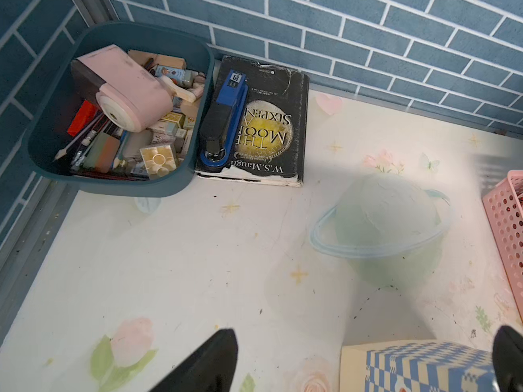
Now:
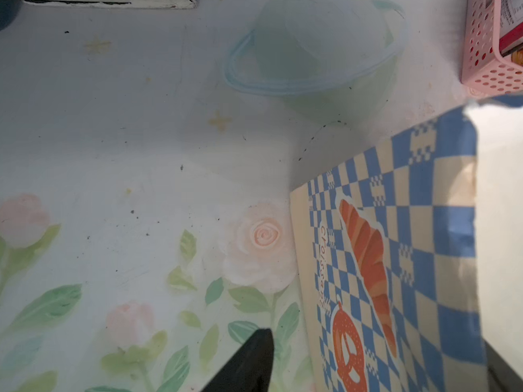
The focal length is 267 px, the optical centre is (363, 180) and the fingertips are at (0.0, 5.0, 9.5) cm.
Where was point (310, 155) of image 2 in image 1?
[363, 315]
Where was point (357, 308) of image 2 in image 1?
out of view
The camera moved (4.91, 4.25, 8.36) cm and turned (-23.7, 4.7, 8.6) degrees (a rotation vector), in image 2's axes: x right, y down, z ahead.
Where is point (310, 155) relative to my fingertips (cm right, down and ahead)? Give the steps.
Same point in image 1: (363, 315)
Lens distortion: small
Corrected for the turn = (363, 315) rotated by (23.7, -4.7, -8.6) degrees = (352, 195)
Parallax in x = 352 - 310 = 42 px
Pixels from centre = 352 - 363 = -11 px
Depth = (focal length * move right - pixels from centre * move ahead) / parallax = (267 * 4.91 - (-11) * 8.36) / 42 = (1310.97 - (-91.96)) / 42 = 1402.93 / 42 = 33.4 cm
Right of the camera ~ -6.7 cm
Down from the camera ~ -2.9 cm
Offset = (right, down, depth) - fingertips = (-6.7, -2.9, 33.4) - (0.0, 5.0, 9.5) = (-6.7, -7.9, 23.9) cm
Between the fingers? no
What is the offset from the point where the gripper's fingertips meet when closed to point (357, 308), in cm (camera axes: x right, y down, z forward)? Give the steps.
Same point in image 1: out of view, so can't triangulate
Depth ~ 12.9 cm
Right of the camera ~ -0.3 cm
Down from the camera ~ 5.8 cm
Offset = (right, down, depth) - fingertips = (-0.3, 5.8, 12.9) - (0.0, 5.0, 9.5) = (-0.3, 0.8, 3.4) cm
Between the fingers? no
